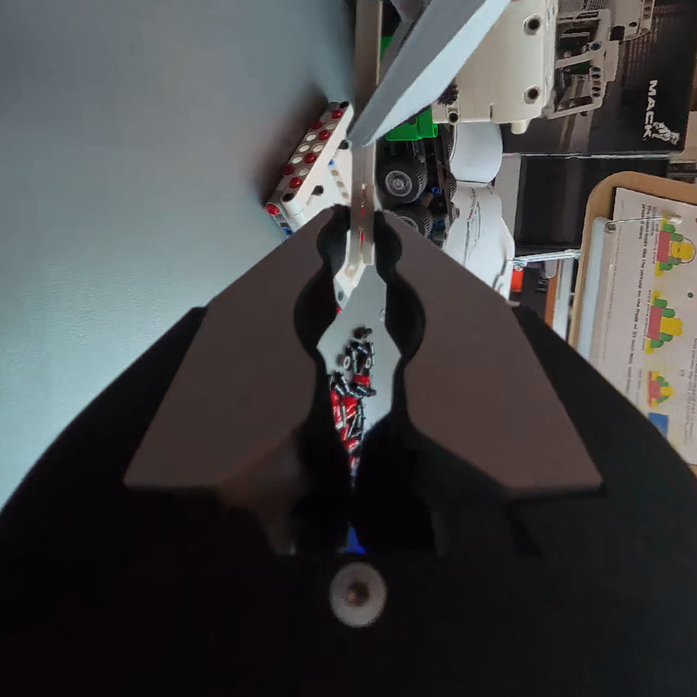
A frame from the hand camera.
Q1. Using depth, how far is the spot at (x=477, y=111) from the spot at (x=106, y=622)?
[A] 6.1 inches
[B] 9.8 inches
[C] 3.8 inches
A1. B

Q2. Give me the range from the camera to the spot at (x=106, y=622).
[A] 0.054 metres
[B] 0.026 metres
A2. A

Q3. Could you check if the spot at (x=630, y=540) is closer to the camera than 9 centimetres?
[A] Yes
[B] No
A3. A

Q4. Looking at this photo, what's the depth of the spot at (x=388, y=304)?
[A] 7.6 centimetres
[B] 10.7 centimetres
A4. B

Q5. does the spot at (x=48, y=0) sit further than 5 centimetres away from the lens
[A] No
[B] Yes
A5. B

